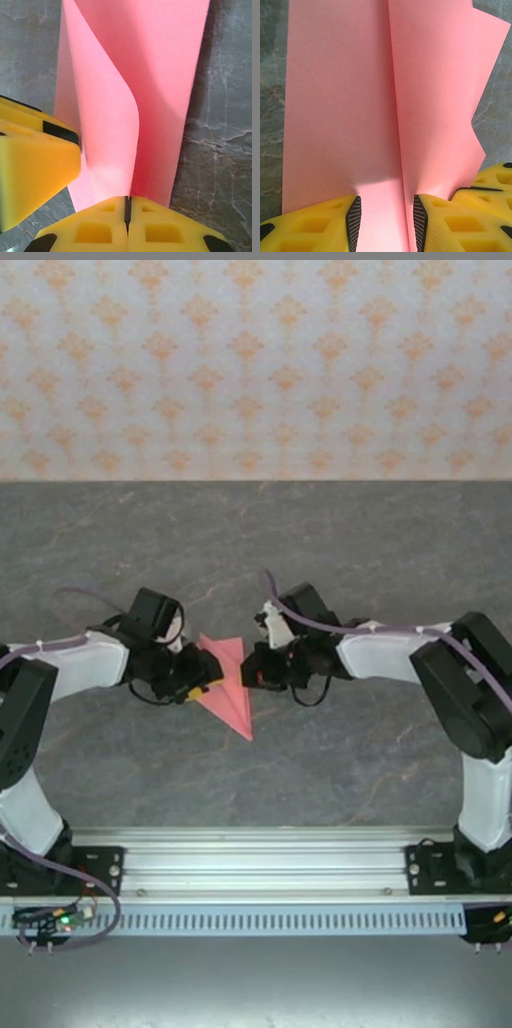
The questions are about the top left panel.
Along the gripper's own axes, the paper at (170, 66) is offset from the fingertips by 14 millimeters to the right, 52 millimeters up and 18 millimeters forward.
